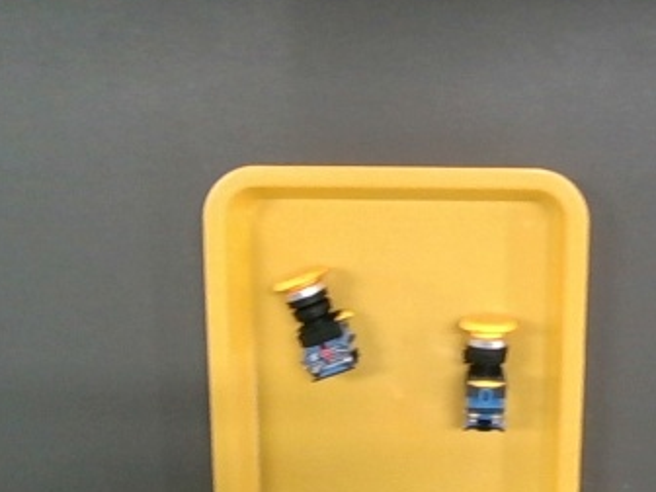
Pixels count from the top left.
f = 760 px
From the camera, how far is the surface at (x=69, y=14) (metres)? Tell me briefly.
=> Its depth is about 0.581 m.
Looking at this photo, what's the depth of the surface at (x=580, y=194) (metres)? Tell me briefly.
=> Depth: 0.520 m.
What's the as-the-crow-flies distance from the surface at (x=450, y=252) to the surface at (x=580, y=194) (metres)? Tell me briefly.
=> Approximately 0.102 m.
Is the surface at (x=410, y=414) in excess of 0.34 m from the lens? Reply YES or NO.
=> YES.
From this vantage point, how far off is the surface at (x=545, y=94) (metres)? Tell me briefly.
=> Close to 0.518 m.
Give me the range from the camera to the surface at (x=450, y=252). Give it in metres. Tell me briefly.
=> Estimated at 0.542 m.
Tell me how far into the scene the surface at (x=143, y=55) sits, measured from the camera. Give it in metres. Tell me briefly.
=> Roughly 0.573 m.
